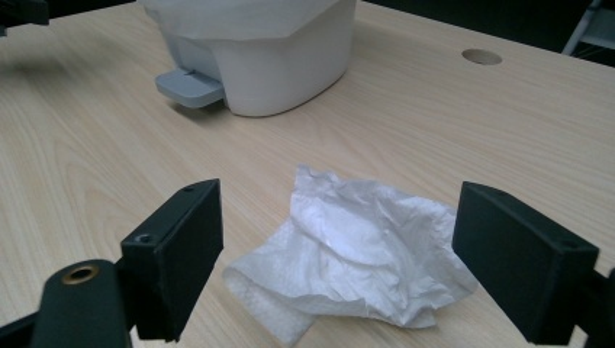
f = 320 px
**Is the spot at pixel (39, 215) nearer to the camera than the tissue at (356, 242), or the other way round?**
I'd say the tissue at (356, 242).

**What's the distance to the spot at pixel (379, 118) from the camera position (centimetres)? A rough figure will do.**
Depth: 30 centimetres.

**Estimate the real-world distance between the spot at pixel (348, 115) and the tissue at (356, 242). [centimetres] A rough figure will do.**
I get 17 centimetres.

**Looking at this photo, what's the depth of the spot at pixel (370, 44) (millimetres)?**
About 433 millimetres from the camera.

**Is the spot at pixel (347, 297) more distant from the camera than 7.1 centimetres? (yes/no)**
Yes.

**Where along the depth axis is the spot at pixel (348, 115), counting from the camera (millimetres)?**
That's 308 millimetres.

